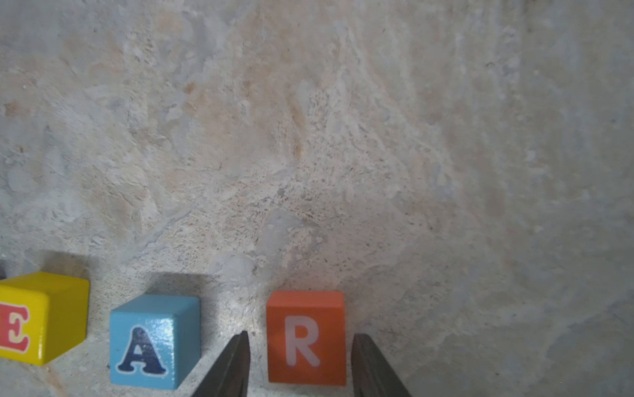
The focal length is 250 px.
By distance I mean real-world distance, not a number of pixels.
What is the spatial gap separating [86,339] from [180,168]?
93mm

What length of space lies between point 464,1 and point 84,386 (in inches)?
9.34

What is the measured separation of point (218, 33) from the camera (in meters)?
0.11

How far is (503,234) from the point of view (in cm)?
10.6

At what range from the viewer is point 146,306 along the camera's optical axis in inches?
3.99

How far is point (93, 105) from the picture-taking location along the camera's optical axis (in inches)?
4.51

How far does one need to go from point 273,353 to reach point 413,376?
6.1 centimetres

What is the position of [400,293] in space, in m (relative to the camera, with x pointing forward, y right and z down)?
(0.108, 0.035, 0.038)

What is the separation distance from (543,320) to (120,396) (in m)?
0.19

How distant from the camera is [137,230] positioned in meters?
0.11

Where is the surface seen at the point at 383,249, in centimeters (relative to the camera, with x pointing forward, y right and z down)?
(10.8, 2.8, 2.0)

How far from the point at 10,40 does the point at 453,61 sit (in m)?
0.21

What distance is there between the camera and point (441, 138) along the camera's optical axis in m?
0.11

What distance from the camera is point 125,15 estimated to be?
113 mm

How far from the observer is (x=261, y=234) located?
0.364 ft

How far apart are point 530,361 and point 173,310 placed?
14.6 centimetres

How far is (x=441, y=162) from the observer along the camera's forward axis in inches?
4.22

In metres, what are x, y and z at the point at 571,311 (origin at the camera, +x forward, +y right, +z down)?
(0.105, 0.099, 0.041)
